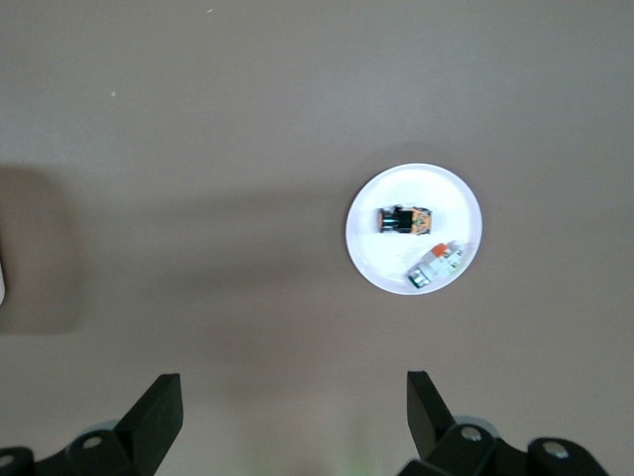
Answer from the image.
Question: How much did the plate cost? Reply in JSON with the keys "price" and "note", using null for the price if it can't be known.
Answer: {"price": null, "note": "The photo doesn't show what the plate cost."}

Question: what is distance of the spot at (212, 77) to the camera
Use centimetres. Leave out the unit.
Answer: 49.9

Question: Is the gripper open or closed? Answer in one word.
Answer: Open

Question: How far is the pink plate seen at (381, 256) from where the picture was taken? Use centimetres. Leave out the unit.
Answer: 55.0

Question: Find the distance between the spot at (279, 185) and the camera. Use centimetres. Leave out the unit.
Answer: 53.2

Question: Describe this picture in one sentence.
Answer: Two small objects, one mostly black and one mostly white with an orange part, sit on a round white plate on a plain greyish surface, with two black gripper fingers at the bottom of the view.

